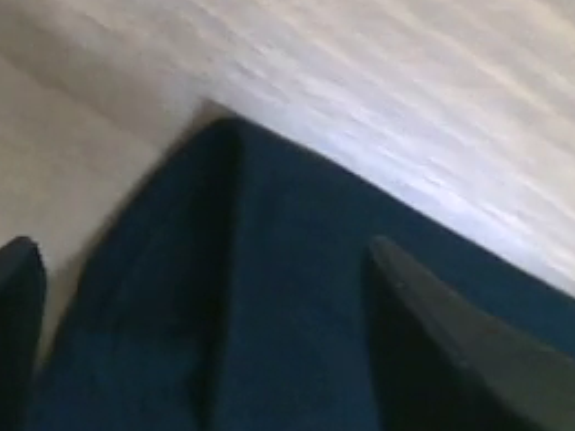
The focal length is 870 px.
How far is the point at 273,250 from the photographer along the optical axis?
21.5 cm

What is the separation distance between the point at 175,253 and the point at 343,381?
59 mm

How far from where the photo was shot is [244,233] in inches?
8.30

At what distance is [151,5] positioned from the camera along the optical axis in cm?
19.2

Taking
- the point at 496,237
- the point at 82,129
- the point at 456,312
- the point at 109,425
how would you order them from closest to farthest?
1. the point at 456,312
2. the point at 82,129
3. the point at 109,425
4. the point at 496,237

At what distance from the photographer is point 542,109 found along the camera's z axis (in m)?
0.23

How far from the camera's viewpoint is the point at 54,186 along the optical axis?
0.646 ft

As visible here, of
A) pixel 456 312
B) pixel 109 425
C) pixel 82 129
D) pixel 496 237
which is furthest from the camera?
pixel 496 237

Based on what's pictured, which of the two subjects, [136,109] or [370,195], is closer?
[136,109]

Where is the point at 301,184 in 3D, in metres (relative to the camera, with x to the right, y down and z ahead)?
(0.003, -0.008, 0.214)

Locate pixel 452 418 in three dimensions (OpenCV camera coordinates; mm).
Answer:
(17, 21, 91)

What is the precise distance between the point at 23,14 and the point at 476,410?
0.14m

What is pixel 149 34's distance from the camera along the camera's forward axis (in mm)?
194

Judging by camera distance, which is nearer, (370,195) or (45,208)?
(45,208)

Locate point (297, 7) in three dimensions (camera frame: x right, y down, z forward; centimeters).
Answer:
(0.2, -5.0, 20.4)

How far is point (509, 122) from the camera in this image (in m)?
0.23

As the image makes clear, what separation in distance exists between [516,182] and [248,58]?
8.3 cm

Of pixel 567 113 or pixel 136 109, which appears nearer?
pixel 136 109

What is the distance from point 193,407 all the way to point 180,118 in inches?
2.96

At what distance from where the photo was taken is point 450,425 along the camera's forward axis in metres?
0.09

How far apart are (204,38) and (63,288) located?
68 millimetres

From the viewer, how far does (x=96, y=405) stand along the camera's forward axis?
0.702ft

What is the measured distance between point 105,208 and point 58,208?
0.01 meters
